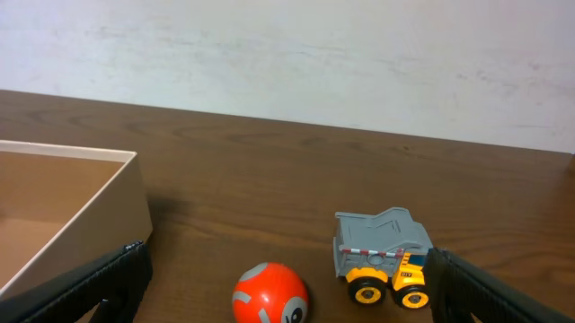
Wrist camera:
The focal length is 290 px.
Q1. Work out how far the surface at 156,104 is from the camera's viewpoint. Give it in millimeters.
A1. 618 millimeters.

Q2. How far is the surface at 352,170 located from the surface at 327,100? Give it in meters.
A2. 0.177 meters.

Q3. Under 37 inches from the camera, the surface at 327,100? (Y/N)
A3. Y.

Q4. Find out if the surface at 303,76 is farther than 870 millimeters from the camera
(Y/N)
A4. N.

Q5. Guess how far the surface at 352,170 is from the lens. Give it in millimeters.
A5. 468 millimeters.

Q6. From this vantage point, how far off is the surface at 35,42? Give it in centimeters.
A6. 57.7 centimeters.

